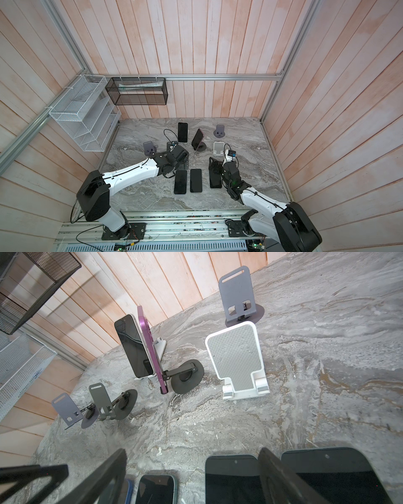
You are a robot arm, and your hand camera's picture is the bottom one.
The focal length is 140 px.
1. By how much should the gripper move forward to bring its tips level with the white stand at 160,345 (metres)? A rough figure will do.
0.36
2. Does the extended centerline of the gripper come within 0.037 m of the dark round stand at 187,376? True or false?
False.
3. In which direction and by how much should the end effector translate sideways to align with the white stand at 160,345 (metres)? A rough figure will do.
left: 0.09
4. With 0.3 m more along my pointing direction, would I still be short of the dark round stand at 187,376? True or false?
False.
